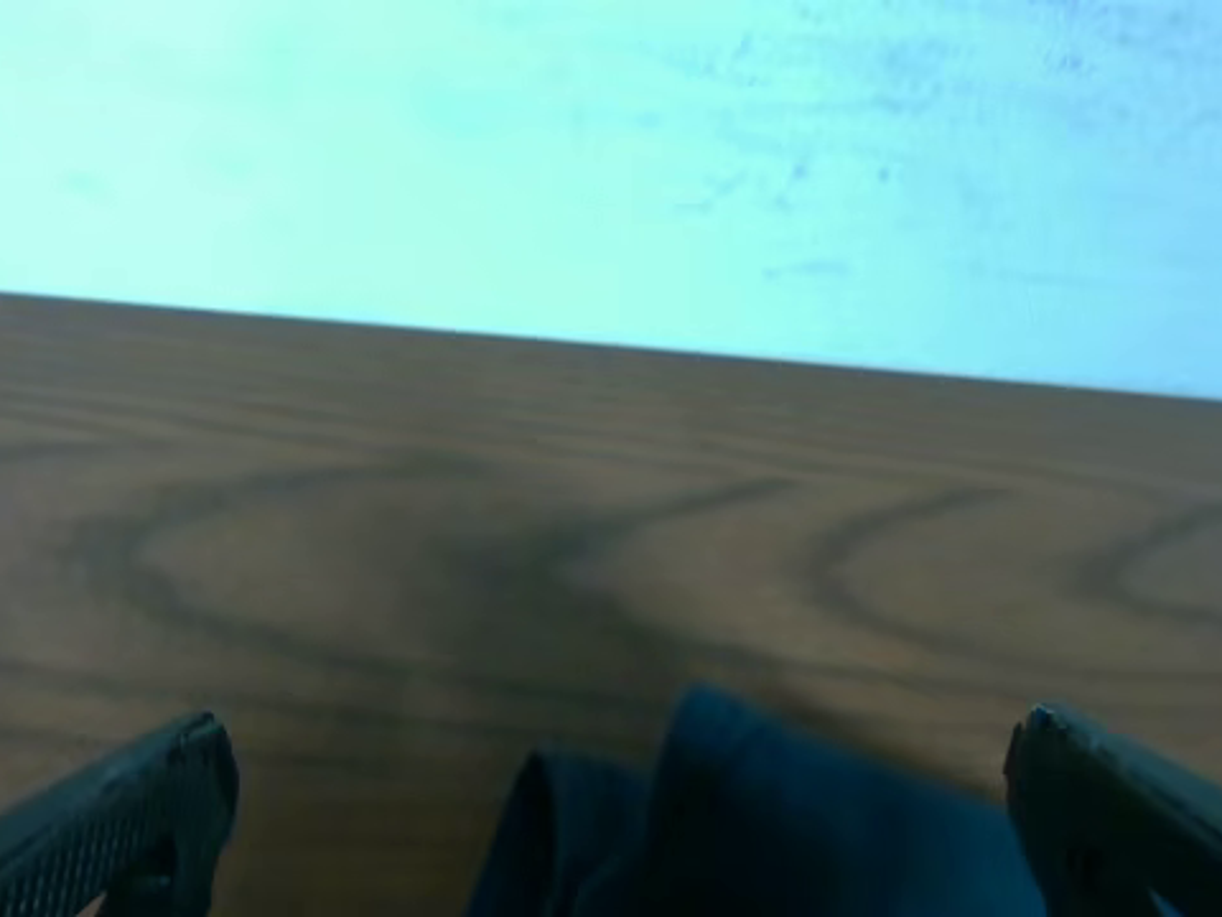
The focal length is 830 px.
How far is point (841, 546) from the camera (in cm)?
27.4
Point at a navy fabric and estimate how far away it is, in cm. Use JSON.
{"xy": [767, 826], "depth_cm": 20.3}
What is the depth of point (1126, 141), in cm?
27.6
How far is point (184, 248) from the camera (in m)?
0.269
